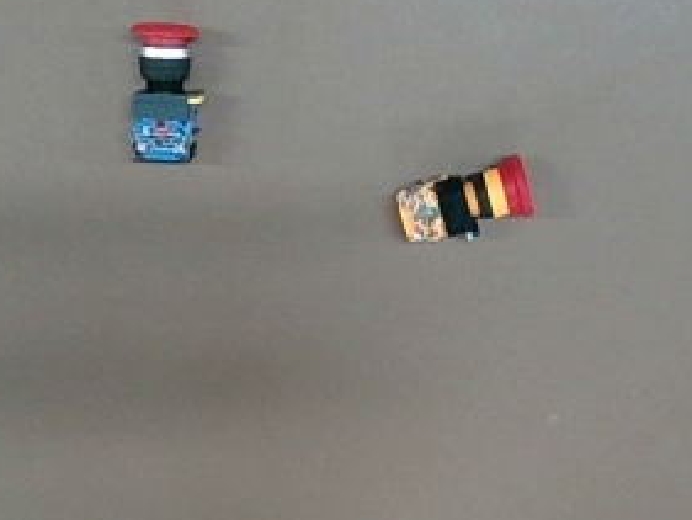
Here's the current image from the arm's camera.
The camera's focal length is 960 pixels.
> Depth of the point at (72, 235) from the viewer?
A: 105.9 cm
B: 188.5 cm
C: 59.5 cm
C
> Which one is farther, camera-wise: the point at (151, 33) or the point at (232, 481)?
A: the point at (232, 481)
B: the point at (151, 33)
A
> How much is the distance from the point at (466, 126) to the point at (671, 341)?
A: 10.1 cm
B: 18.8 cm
B
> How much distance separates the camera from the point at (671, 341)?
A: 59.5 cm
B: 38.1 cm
A
